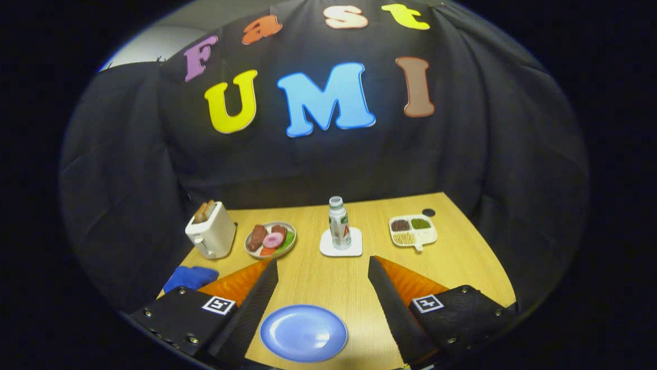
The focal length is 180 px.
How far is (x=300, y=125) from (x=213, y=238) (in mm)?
577

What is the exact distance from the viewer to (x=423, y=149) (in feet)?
2.22

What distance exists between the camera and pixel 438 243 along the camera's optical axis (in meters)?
0.51

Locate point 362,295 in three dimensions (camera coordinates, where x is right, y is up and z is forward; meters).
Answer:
(0.088, -0.316, 0.374)

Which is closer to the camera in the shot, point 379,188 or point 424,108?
point 424,108

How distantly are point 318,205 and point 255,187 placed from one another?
31.4 centimetres

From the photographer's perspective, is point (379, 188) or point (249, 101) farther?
point (379, 188)

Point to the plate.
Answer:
(303, 333)

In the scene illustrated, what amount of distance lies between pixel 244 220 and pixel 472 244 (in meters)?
0.98

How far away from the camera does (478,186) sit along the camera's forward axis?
71.5 centimetres

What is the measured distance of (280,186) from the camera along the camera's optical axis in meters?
0.81

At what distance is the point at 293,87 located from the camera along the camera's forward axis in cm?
59.6

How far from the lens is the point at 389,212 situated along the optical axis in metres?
0.74

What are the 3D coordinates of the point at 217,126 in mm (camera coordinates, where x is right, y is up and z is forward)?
(-504, 315, 683)

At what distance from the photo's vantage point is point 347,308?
1.105 ft

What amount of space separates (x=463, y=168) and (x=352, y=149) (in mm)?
546

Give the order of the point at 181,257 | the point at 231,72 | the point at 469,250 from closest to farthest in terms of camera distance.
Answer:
1. the point at 469,250
2. the point at 231,72
3. the point at 181,257

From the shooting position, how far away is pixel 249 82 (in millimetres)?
586
